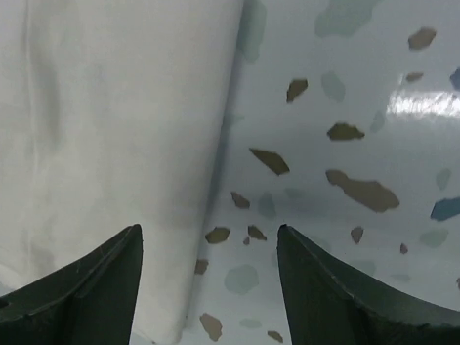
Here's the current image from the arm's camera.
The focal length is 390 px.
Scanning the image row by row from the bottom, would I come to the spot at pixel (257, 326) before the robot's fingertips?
yes

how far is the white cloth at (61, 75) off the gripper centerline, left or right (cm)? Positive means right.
-6.6

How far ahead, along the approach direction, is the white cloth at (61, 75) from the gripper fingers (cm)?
6.6

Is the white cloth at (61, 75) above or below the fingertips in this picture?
above

